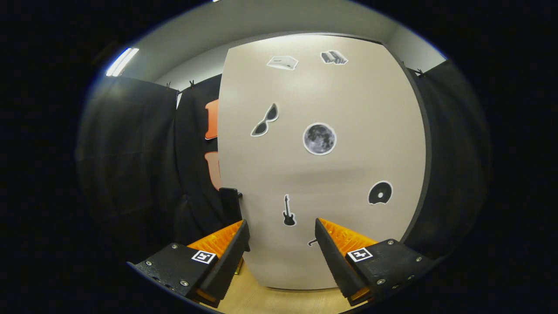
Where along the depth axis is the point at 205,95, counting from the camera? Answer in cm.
81.6 centimeters

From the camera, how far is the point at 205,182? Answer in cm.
88.7 centimeters

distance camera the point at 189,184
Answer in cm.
86.0 centimeters

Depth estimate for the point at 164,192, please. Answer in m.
0.678 meters

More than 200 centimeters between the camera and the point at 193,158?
No

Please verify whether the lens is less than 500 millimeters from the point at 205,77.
No

